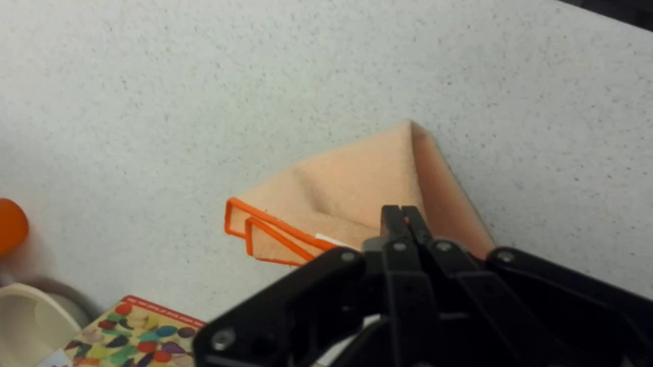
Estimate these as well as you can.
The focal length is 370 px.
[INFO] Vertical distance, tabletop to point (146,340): 46mm
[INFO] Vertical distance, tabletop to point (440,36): 0mm
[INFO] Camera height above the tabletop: 288mm
